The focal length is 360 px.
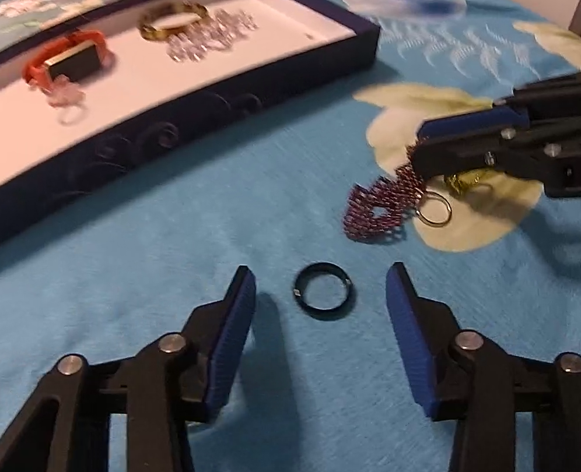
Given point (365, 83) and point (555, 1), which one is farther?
point (555, 1)

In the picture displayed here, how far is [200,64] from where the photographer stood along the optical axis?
0.221 m

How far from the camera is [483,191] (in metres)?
0.165

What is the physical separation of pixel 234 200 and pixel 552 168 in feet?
0.431

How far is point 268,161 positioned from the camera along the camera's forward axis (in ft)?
0.570

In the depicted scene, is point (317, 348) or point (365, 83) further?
point (365, 83)

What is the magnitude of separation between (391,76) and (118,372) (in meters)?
0.230

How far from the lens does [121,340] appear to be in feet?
0.403

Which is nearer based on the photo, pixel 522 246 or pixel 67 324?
pixel 67 324

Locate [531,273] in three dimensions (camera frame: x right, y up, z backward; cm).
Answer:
(11.0, -2.1, -13.9)

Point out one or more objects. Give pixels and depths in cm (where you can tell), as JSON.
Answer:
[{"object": "blue bedspread", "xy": [258, 186], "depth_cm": 16.5}, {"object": "dark ring", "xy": [324, 291]}]

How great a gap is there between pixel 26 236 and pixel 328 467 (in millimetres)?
165

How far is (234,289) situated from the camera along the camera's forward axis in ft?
0.352

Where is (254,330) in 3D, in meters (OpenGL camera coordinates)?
(-0.014, -0.035, -0.129)

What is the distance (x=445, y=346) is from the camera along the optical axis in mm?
78

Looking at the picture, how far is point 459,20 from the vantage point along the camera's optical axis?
29.0 centimetres

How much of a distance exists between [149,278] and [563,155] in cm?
16.2

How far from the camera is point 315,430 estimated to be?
4.28 inches
